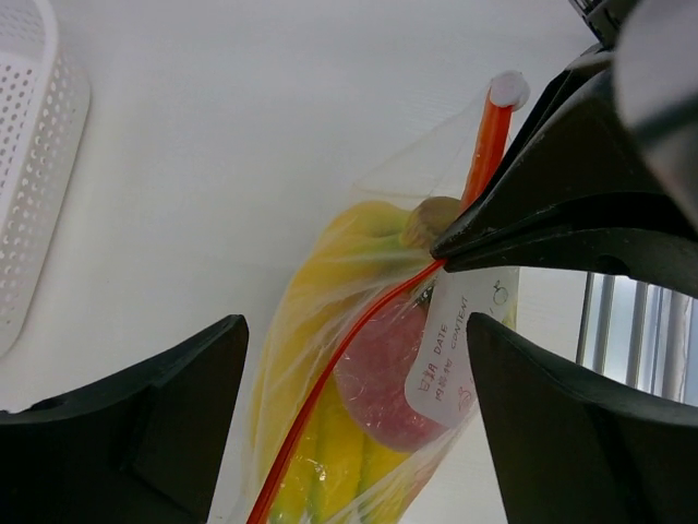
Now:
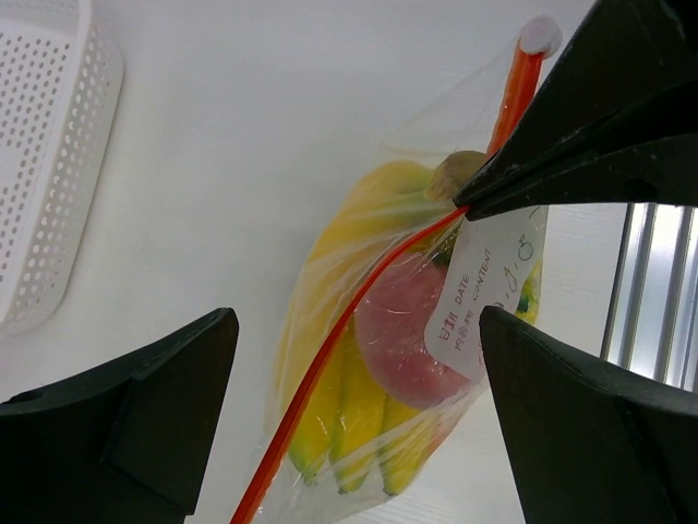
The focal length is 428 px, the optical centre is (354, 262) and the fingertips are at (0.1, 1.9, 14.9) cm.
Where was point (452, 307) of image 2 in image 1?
[431, 358]
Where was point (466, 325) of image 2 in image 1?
[445, 375]
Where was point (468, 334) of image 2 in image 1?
[447, 383]
